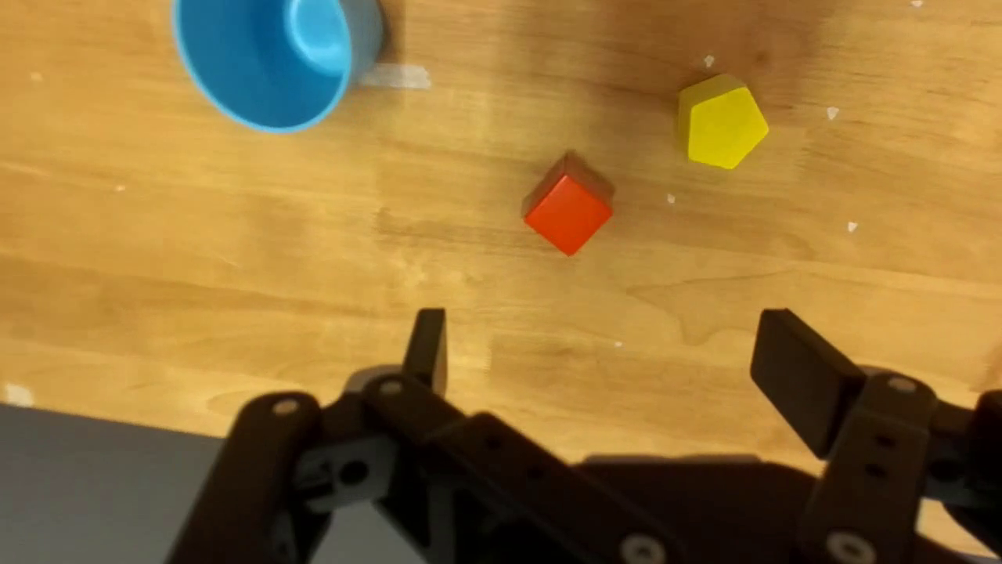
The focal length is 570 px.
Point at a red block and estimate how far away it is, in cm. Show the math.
Position in the image: (568, 211)
Edges: (543, 236), (597, 173)
Span in pixels = √((597 - 543)² + (236 - 173)²) = 83 px
Real span ≈ 4.9 cm
Distance from the camera = focal length × real span / span in pixels = 570 × 4.9 / 83 = 33.7 cm
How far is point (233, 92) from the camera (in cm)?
26.7
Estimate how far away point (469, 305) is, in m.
0.38
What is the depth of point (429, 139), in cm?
33.5
